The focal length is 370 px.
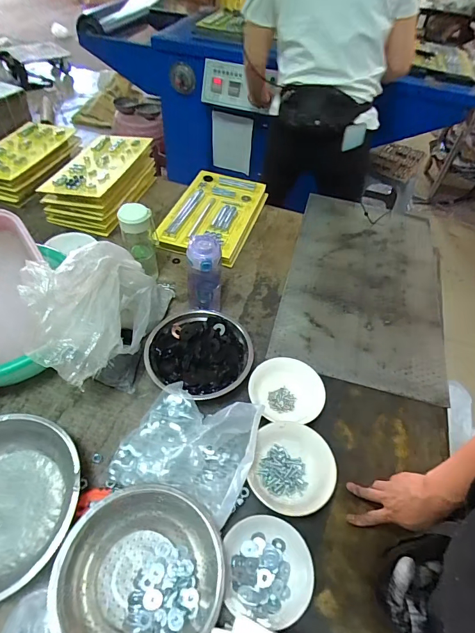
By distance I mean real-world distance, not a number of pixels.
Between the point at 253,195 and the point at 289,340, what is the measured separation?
54.0cm

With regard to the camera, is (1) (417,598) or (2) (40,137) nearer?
(1) (417,598)

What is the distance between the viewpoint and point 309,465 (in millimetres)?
629

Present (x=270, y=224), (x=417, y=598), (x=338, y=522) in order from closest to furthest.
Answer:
(x=417, y=598) → (x=338, y=522) → (x=270, y=224)

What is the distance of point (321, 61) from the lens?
1.070m

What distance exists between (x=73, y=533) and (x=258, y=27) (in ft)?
4.663

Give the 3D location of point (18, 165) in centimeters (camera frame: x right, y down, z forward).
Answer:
(-65.8, -45.6, 111.1)

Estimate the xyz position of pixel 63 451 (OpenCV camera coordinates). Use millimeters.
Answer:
(-294, 228, 622)

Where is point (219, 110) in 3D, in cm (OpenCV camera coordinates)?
(-8.4, -98.6, 176.5)

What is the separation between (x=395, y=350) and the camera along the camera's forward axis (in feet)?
2.788

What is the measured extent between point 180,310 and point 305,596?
0.579 m

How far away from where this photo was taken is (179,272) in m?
0.957

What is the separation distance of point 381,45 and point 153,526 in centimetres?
131.4

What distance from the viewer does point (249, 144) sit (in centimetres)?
194.1

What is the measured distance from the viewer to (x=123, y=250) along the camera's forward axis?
77.8 centimetres

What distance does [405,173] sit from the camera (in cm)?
188.3

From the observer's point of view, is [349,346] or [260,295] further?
[260,295]

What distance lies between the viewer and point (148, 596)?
0.501m

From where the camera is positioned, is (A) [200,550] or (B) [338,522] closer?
(A) [200,550]

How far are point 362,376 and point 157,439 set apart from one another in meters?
0.446

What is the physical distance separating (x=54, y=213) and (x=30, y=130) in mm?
428

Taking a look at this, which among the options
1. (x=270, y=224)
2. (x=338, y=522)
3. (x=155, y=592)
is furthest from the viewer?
(x=270, y=224)

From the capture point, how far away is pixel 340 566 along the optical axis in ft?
1.880
